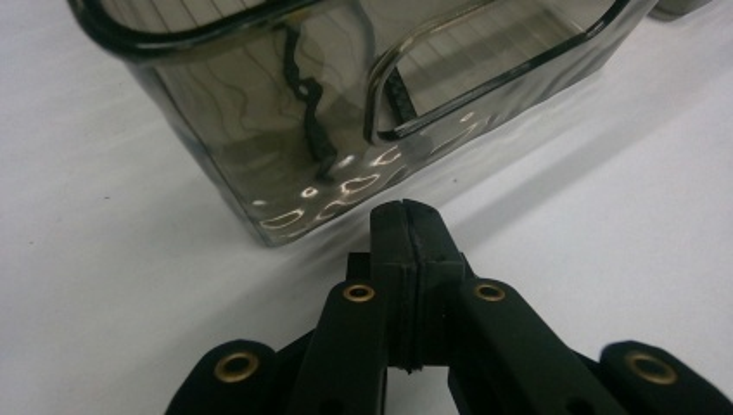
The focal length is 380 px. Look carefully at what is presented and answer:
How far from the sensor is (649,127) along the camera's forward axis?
0.139m

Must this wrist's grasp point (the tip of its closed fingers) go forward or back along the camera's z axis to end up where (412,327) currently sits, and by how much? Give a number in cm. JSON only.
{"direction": "back", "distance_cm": 3.6}

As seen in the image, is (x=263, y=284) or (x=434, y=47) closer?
(x=263, y=284)

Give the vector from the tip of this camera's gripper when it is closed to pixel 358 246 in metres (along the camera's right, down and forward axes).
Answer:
(-0.012, 0.005, 0.002)

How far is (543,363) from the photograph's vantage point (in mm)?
53

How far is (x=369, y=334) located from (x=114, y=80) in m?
0.136

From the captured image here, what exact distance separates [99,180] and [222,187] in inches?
2.72

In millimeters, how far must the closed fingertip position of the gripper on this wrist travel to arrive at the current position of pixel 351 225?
15

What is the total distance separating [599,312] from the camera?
0.111m

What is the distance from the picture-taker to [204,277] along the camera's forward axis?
110mm

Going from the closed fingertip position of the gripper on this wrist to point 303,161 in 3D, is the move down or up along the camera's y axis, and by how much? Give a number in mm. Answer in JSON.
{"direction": "up", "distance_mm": 17}

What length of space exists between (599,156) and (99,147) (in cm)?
17.2

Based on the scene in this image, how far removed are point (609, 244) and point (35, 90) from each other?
20.3 cm

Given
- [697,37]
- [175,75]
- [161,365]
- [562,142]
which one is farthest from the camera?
[697,37]

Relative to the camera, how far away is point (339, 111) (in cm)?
7.0

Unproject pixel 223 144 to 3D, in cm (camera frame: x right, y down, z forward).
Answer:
(-2.3, -1.0, 6.1)

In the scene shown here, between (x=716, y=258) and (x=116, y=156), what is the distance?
198 millimetres

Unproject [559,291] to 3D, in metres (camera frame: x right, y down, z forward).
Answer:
(0.059, 0.025, 0.113)

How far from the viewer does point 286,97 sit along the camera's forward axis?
58mm

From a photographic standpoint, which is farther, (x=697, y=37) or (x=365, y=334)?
(x=697, y=37)

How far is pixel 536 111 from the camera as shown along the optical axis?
0.139 metres

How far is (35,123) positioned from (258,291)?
0.324 feet

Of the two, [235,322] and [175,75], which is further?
[235,322]

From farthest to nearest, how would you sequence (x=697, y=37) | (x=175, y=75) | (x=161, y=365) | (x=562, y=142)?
(x=697, y=37) → (x=562, y=142) → (x=161, y=365) → (x=175, y=75)

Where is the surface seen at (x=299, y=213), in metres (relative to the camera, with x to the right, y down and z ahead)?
(-0.017, 0.002, 0.099)

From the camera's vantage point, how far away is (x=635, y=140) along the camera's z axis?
13.6 cm

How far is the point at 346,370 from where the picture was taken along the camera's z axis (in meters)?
0.053
